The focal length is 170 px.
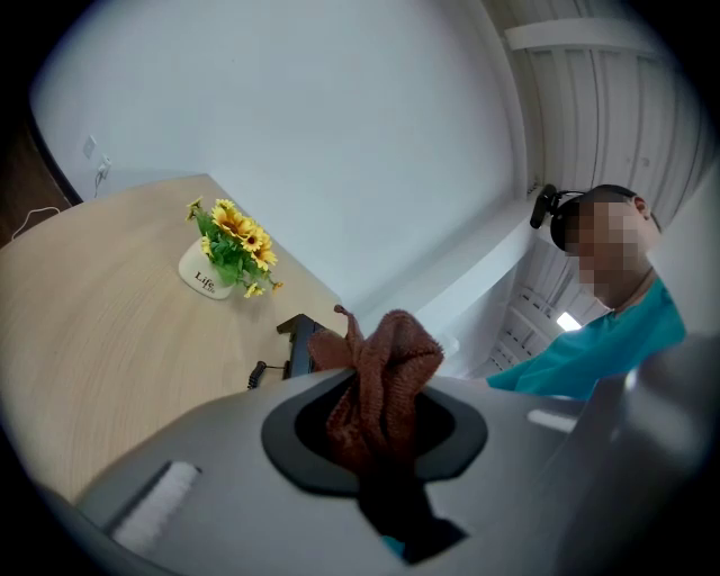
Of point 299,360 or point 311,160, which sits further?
point 311,160

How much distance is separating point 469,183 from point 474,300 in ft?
3.182

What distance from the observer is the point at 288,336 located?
421 millimetres

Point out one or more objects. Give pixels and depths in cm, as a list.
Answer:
- small white pot [206, 278]: 24.4 cm

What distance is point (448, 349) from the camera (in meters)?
1.555

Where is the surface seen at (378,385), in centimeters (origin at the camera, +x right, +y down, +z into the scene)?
(0.8, 5.2, 8.1)

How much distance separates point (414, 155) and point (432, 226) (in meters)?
0.466

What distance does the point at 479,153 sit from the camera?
823mm

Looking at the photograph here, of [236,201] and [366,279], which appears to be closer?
[236,201]

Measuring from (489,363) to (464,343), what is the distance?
2.894 metres

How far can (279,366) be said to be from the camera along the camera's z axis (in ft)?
1.074

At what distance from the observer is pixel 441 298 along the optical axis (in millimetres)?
1136

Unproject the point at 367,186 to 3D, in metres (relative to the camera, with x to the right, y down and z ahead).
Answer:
(0.021, -0.494, 0.777)

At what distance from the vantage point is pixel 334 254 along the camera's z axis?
3.093ft

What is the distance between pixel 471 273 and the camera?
111.4 centimetres

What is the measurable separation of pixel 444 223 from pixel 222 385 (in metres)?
1.316

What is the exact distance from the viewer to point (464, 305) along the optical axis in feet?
4.348

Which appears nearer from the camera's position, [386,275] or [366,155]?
[366,155]
